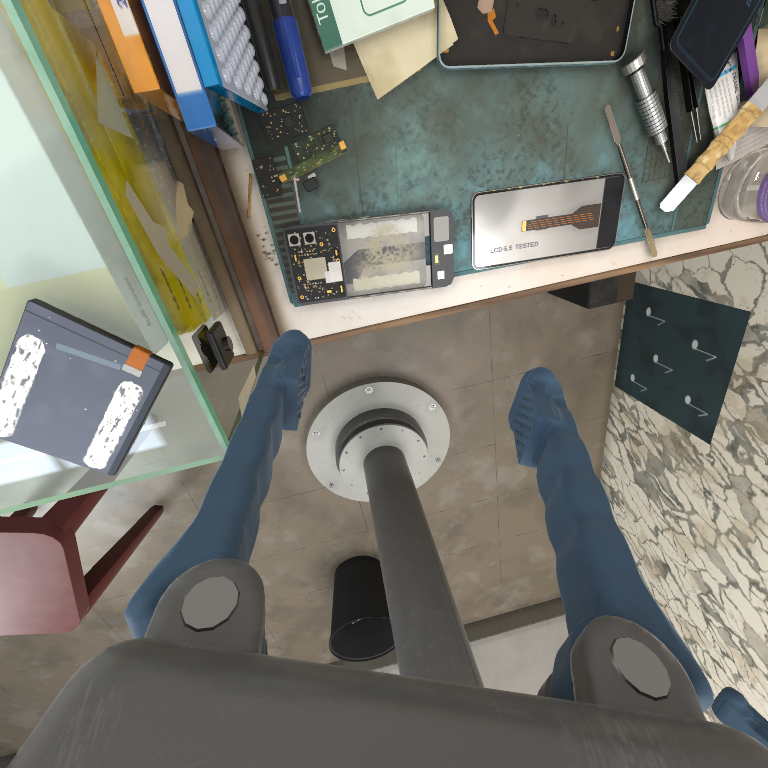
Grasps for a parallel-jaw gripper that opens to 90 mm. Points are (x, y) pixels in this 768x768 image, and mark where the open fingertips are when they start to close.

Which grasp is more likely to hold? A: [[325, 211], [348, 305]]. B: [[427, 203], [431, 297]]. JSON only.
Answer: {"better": "A", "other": "off_balance"}

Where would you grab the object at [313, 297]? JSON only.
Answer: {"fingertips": [[364, 302], [377, 207]]}

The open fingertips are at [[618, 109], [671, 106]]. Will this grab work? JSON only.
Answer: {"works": true}

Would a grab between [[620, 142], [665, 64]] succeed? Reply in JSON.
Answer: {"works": false, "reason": "blocked"}

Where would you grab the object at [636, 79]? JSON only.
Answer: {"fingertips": [[629, 130], [663, 99]]}

